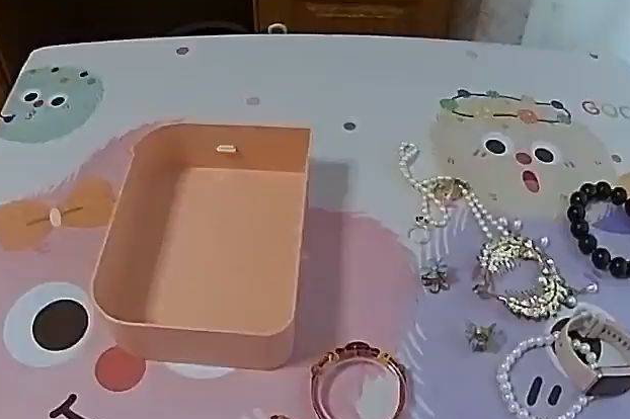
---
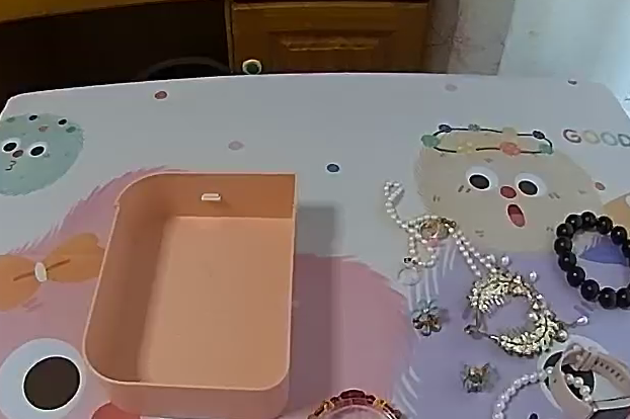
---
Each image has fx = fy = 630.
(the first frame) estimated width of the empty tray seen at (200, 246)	13.7 cm
